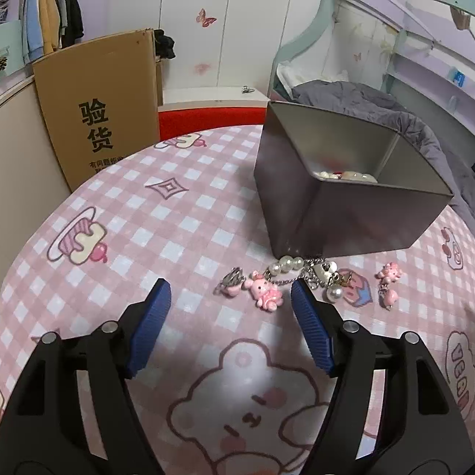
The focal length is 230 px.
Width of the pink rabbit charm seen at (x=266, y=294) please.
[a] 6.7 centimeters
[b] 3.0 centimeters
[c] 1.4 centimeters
c
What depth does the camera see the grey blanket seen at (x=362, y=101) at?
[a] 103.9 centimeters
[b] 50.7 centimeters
a
